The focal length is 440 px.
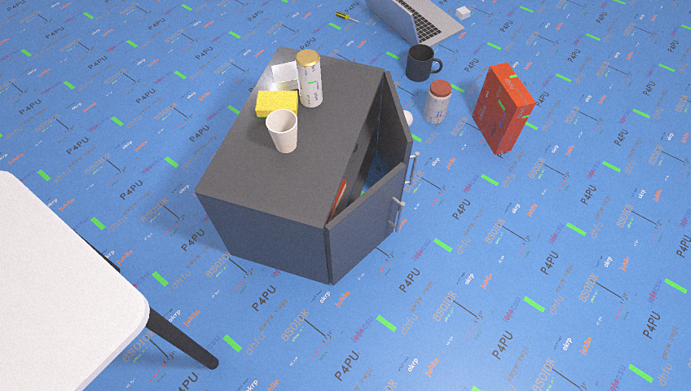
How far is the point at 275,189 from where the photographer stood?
0.916 metres

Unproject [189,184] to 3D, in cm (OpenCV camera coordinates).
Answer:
(-46.9, -3.3, 131.2)

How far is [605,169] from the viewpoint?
133.1 cm

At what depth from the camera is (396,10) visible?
149.6cm

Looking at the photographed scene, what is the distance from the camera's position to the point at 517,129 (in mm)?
1276

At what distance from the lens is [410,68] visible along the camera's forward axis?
4.908ft

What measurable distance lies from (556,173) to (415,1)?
2.958 ft

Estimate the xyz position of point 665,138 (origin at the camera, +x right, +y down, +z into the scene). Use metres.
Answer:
(1.020, -0.181, 1.392)

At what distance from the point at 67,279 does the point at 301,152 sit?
1.624ft

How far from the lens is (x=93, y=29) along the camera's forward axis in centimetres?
168.2

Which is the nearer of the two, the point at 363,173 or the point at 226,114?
the point at 363,173

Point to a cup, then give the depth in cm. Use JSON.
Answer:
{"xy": [283, 125], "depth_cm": 95.5}

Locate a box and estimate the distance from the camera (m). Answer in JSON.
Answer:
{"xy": [502, 107], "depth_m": 1.250}

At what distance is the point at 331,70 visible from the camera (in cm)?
109.8

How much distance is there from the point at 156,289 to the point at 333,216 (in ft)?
1.685

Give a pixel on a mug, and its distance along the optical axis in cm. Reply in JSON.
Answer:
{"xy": [420, 68], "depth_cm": 147.2}

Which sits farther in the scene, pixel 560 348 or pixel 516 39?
pixel 516 39

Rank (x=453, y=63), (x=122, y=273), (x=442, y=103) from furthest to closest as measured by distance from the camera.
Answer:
(x=453, y=63)
(x=442, y=103)
(x=122, y=273)

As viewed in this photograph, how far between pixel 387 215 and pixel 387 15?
0.890 m

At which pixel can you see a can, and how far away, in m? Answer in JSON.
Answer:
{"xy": [309, 77], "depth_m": 0.947}

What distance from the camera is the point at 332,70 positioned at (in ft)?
3.601
